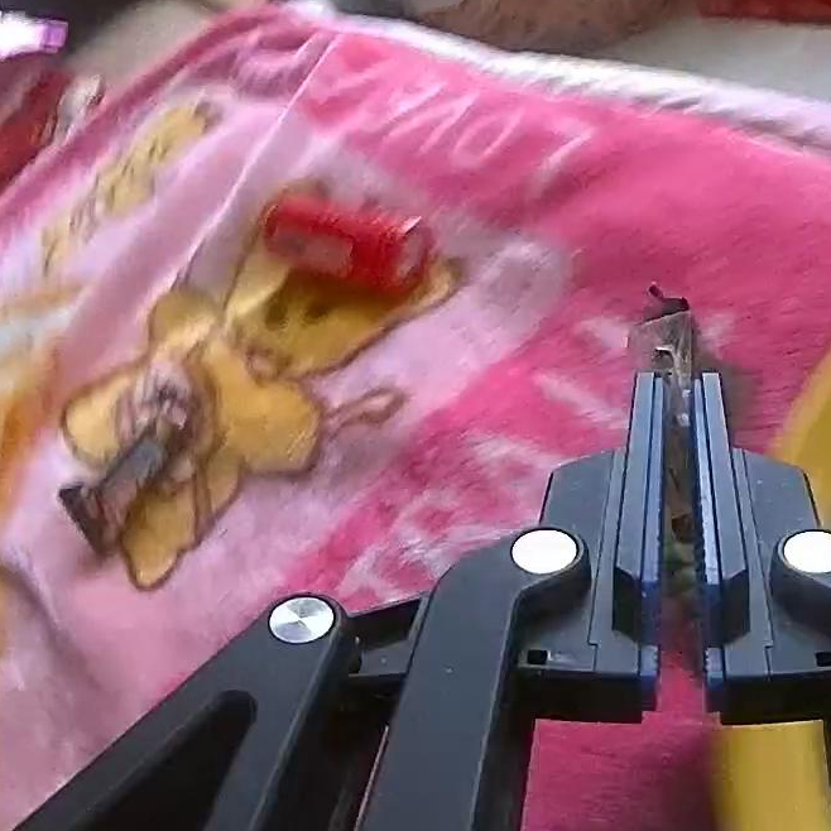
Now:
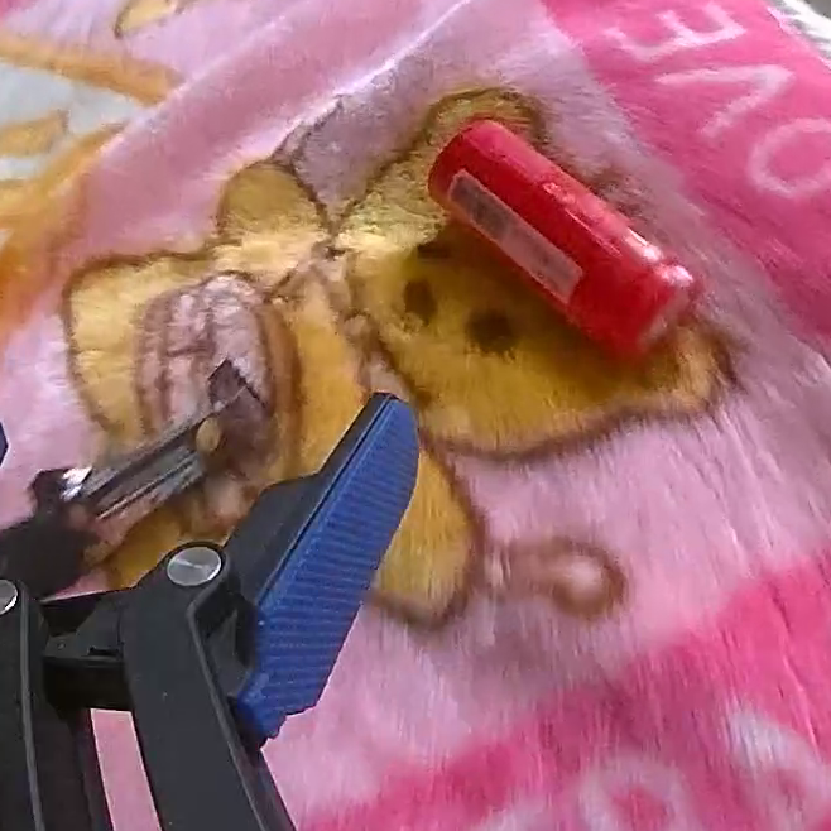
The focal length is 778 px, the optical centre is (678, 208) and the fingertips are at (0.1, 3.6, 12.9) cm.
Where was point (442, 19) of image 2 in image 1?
[252, 162]
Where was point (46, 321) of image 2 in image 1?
[51, 438]
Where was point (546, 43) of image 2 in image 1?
[320, 147]
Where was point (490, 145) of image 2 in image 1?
[284, 211]
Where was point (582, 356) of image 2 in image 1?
[371, 301]
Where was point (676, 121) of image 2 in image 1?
[404, 154]
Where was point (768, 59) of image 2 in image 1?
[458, 95]
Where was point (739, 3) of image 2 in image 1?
[440, 70]
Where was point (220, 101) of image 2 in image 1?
[127, 273]
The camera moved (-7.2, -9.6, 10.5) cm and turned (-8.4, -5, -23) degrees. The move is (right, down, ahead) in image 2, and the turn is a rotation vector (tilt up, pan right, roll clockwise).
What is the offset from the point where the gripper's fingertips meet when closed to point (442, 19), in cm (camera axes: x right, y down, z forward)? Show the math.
In image 1: (252, 162)
Lens distortion: too large to triangulate
Depth ~ 30.4 cm
Right of the camera ~ -9.7 cm
Down from the camera ~ -7.8 cm
Offset = (right, down, depth) - fingertips = (-9.7, -7.8, 30.4) - (0.1, 3.6, 12.9) = (-9.8, -11.4, 17.5) cm
Between the fingers? no
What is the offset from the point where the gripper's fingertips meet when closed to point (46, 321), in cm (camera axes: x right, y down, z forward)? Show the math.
In image 1: (51, 438)
Lens distortion: too large to triangulate
Depth ~ 21.3 cm
Right of the camera ~ -23.3 cm
Down from the camera ~ 4.2 cm
Offset = (right, down, depth) - fingertips = (-23.3, 4.2, 21.3) - (0.1, 3.6, 12.9) = (-23.4, 0.6, 8.4) cm
Between the fingers? no
